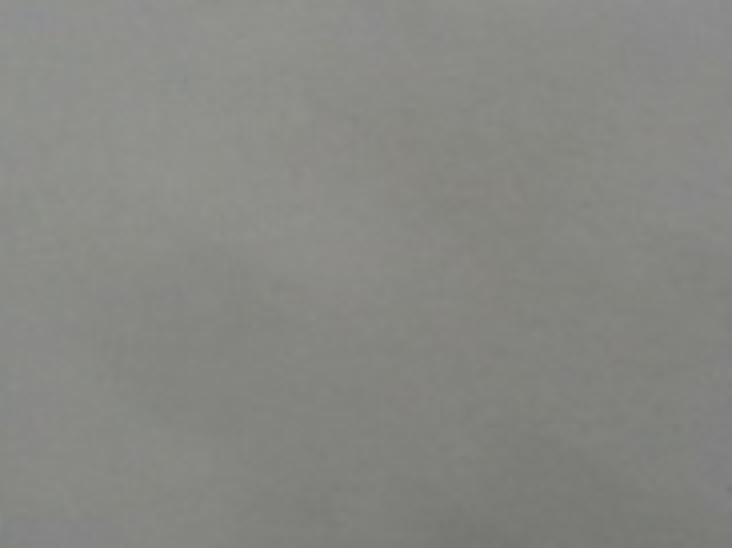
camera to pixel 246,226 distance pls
198 mm
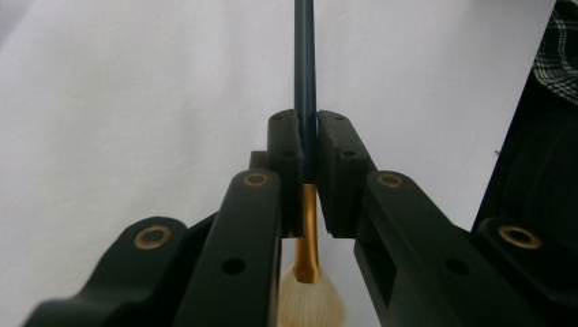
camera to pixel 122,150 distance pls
157 mm
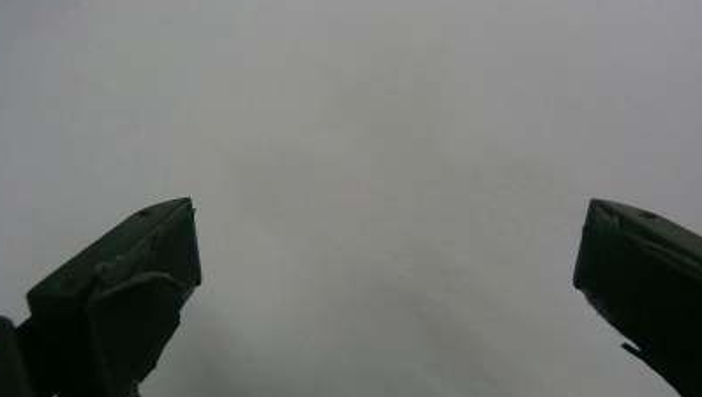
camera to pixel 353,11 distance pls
228 mm
